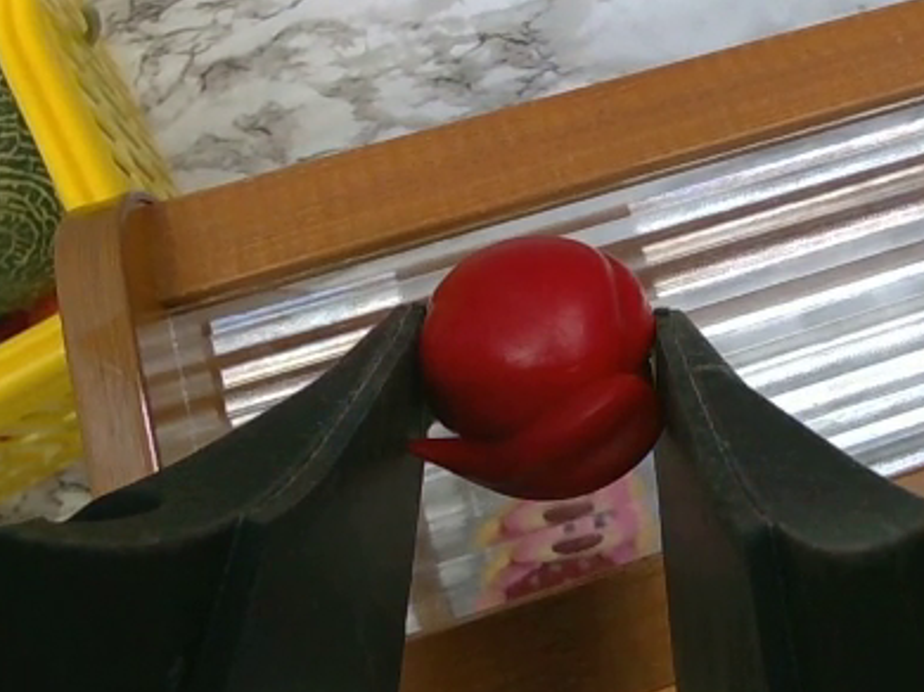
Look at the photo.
Prompt: Give a pixel on the glossy red round toy, and its distance along the optical axis in inches.
Response: <529, 356>, 4.7 inches

